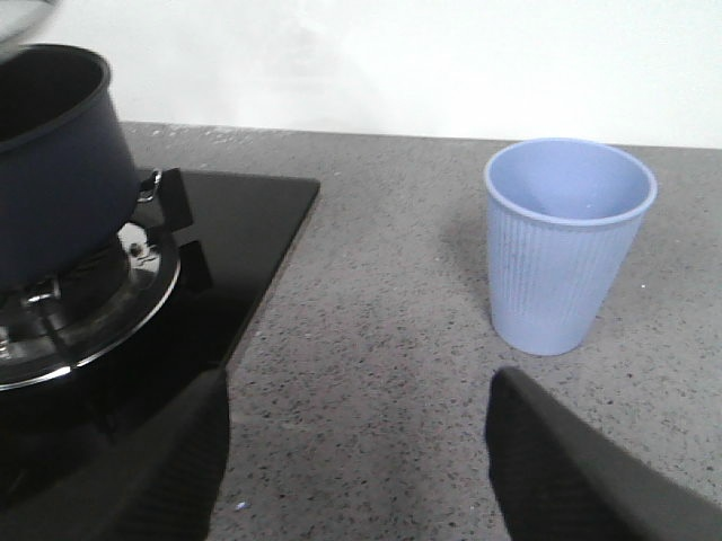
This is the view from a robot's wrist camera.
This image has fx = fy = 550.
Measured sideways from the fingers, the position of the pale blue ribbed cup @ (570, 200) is one hundred seventeen millimetres right.
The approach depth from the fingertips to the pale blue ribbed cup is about two hundred fourteen millimetres.
